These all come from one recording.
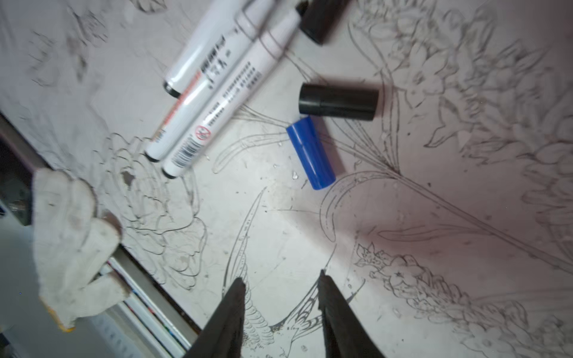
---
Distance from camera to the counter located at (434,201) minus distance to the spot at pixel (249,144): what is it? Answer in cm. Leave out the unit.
-2.7
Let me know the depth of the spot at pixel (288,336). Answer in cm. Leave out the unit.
15.3
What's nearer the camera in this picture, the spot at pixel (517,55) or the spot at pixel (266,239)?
spot at pixel (517,55)
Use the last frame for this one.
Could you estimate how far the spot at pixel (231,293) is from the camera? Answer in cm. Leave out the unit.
8.1
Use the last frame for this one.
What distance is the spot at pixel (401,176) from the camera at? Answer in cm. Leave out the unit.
9.9
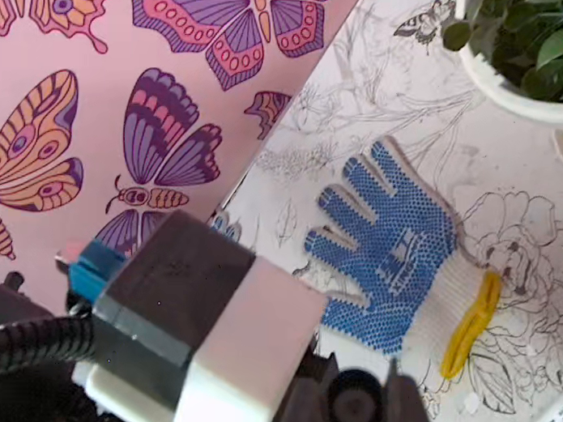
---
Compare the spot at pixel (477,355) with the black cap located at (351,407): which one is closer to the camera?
black cap located at (351,407)
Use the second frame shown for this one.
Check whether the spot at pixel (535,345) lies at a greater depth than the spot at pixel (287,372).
yep
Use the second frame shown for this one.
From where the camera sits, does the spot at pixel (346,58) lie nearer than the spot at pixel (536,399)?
nope
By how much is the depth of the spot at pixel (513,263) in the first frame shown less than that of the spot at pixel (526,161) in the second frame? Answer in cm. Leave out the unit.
29.8
